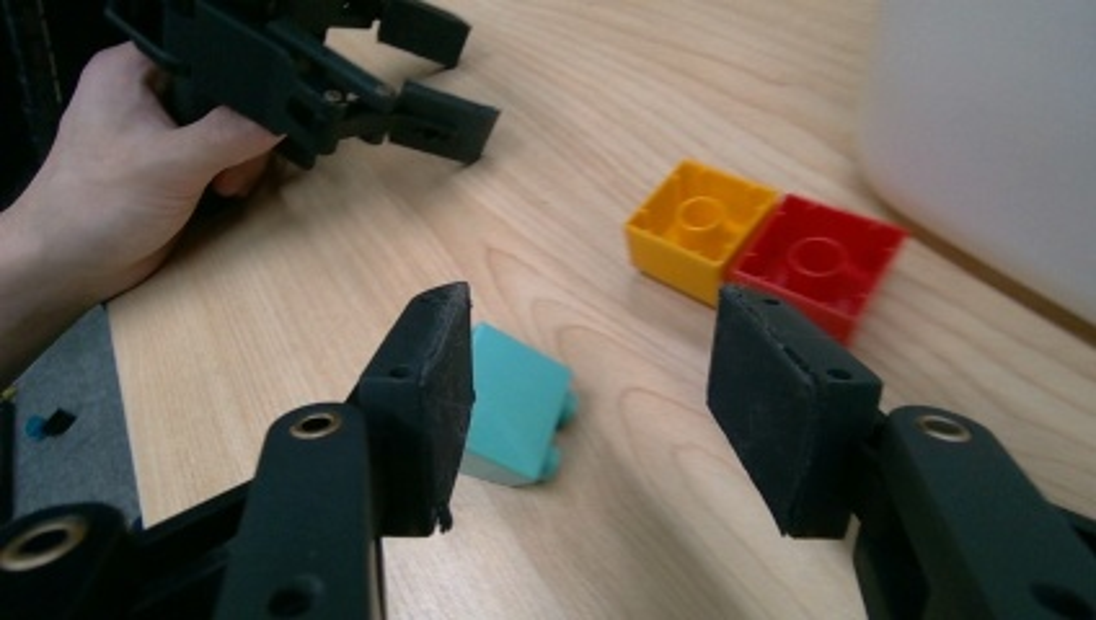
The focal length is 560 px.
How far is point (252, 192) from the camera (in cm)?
26.3
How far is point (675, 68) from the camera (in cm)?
23.6
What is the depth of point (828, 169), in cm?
18.4
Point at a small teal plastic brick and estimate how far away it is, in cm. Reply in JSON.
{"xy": [526, 404], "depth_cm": 13.9}
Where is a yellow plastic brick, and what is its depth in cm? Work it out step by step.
Pixel: (699, 218)
Endpoints: (660, 280), (725, 174)
Size in pixels = sqrt((725 - 660)**2 + (280 - 174)**2) = 124 px
Physical size ~ 3.6 cm
Depth = focal length * physical size / size in pixels = 560 * 3.6 / 124 = 16.3 cm
